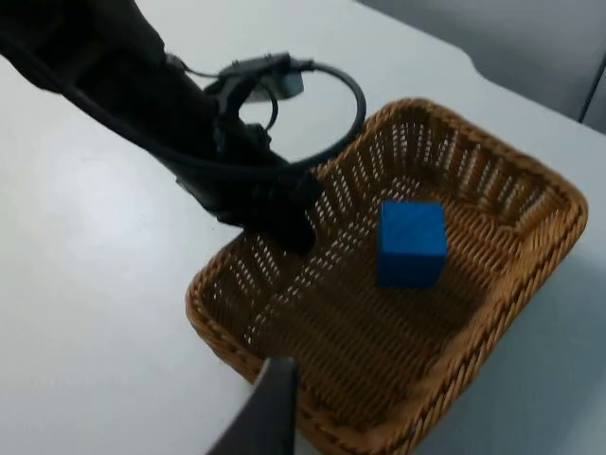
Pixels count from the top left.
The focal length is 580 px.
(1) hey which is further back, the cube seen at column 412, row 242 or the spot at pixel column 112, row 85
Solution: cube seen at column 412, row 242
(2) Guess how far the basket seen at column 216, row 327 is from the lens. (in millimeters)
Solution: 428
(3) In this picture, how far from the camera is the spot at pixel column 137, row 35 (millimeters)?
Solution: 328
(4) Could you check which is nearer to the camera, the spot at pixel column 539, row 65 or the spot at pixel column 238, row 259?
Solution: spot at pixel column 238, row 259
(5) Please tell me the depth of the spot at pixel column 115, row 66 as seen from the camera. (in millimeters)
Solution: 328
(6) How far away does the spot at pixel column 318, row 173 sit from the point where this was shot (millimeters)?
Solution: 514
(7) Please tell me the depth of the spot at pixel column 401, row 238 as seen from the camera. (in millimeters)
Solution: 480
